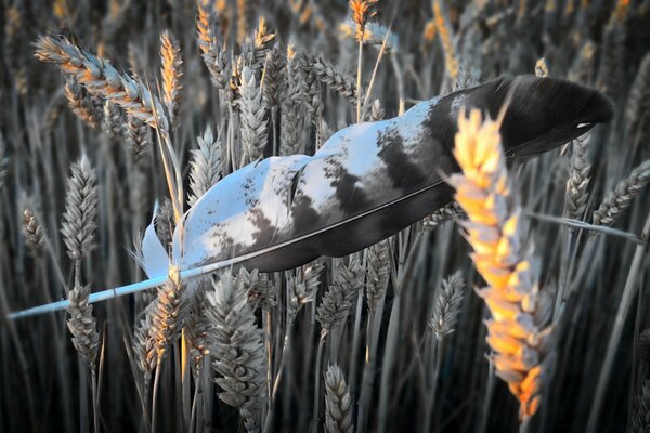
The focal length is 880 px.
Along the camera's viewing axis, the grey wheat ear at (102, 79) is 16.4 inches out.
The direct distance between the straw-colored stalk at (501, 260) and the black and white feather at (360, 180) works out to 5.2 inches.
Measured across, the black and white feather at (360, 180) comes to 2.1 inches.
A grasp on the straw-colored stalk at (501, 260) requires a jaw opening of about 0.8 inches.
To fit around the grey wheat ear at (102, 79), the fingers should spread 0.6 inches.
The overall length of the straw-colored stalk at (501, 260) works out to 4.2 inches.
